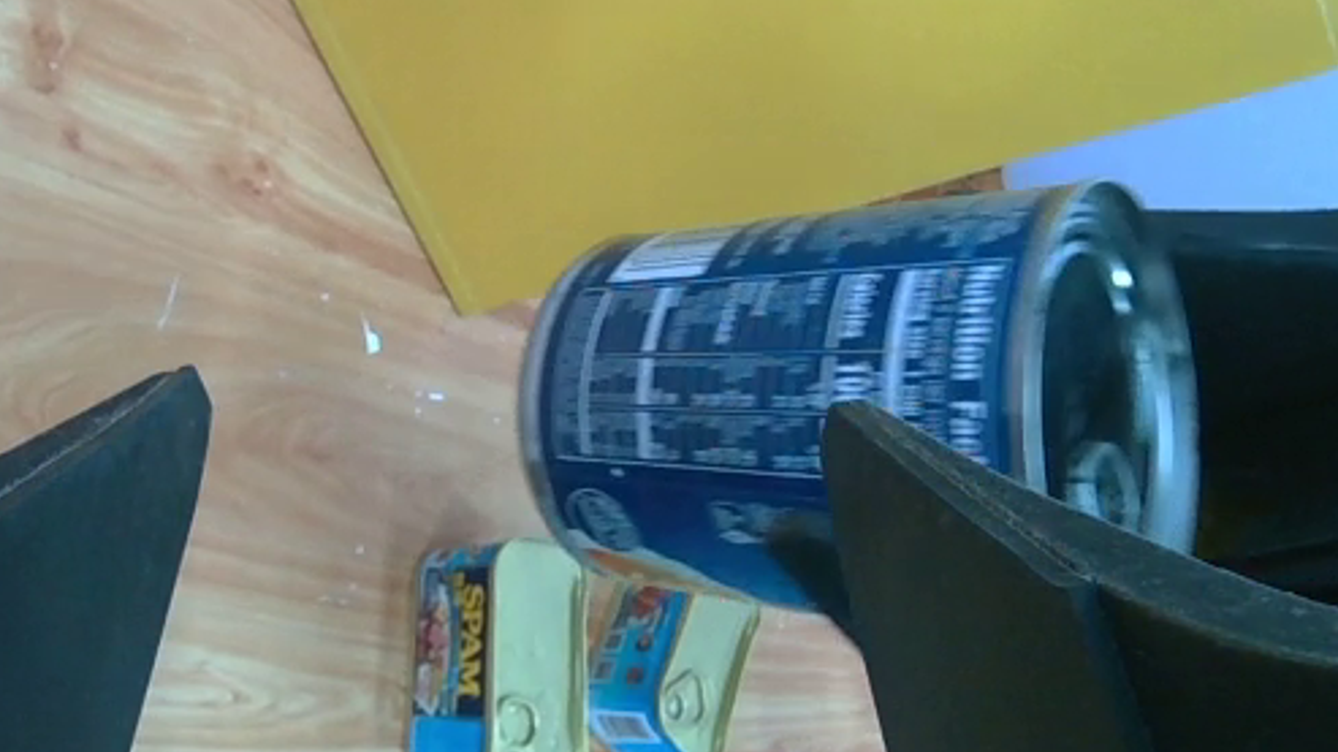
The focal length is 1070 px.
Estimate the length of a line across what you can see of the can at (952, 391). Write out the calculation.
Physical span ≈ 12.7 cm
Edge pixels: (526, 447), (1190, 360)
Span in the image = √((1190 - 526)² + (447 - 360)²) = 670 px
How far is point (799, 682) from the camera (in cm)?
63.8
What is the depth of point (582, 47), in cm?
39.2
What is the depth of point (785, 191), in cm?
37.5
